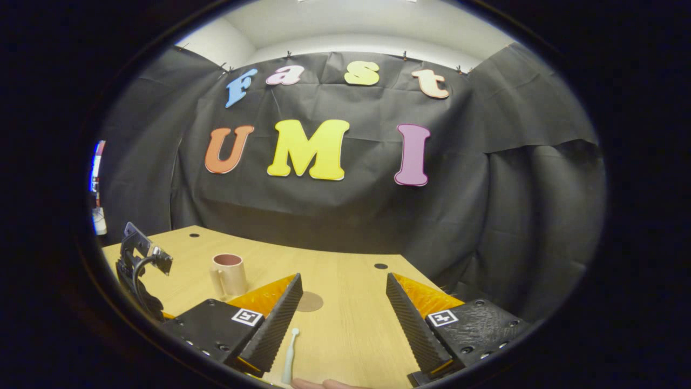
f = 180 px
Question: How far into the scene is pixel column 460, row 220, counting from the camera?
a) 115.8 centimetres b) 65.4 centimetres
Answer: b) 65.4 centimetres

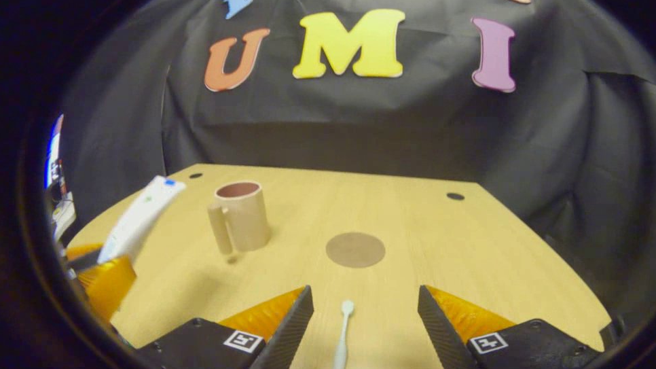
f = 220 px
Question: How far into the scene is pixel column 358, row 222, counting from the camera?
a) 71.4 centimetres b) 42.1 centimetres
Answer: b) 42.1 centimetres

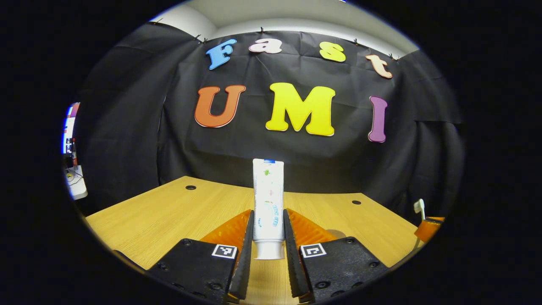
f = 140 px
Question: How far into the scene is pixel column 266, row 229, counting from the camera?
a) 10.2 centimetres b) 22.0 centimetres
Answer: a) 10.2 centimetres

